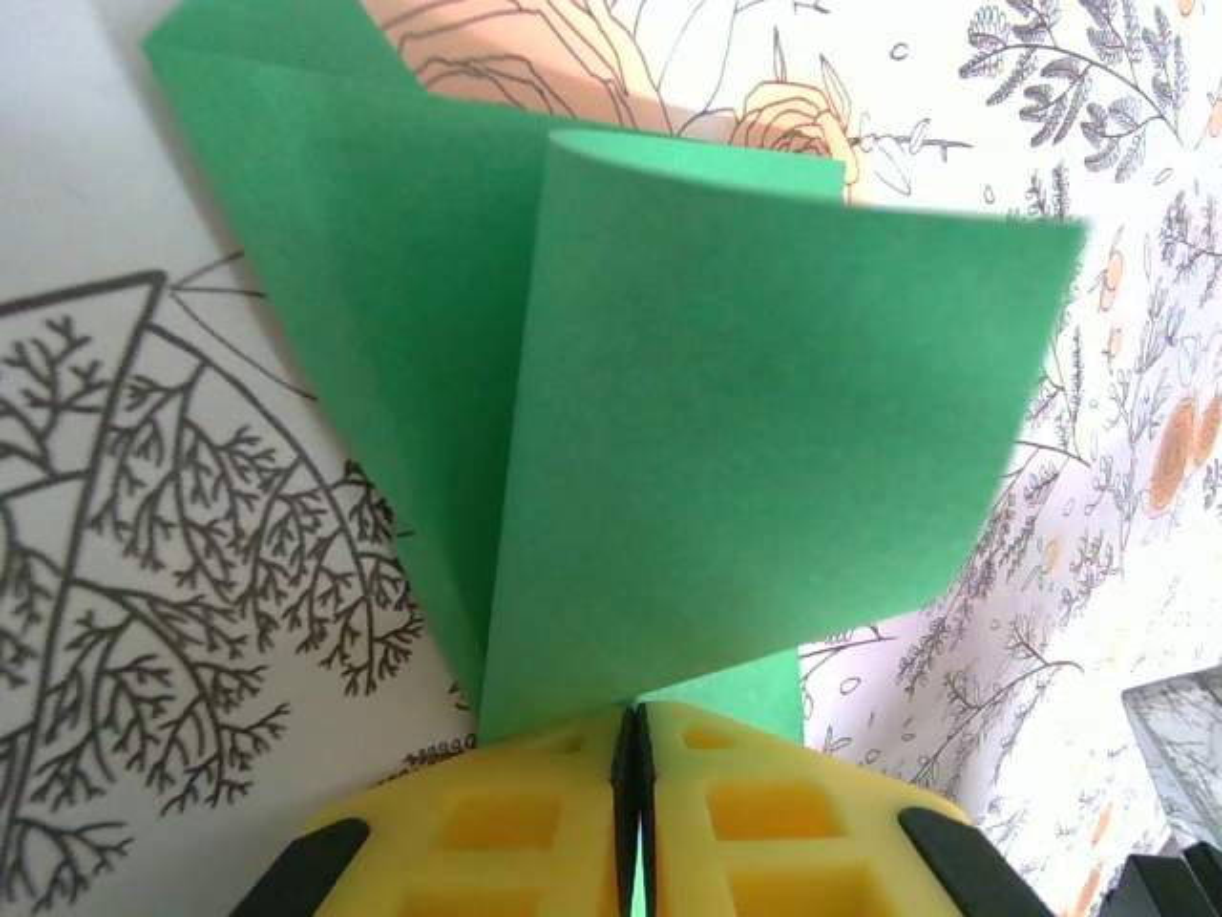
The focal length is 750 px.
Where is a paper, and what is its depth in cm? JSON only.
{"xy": [766, 491], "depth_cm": 6.6}
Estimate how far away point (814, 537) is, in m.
0.069
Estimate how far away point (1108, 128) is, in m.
0.149
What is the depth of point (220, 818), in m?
0.063
